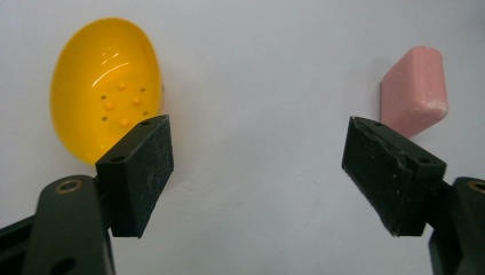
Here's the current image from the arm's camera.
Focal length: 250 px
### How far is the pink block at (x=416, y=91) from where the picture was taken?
8.1 inches

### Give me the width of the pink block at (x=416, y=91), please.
2.4 inches

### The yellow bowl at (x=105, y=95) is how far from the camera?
8.0 inches

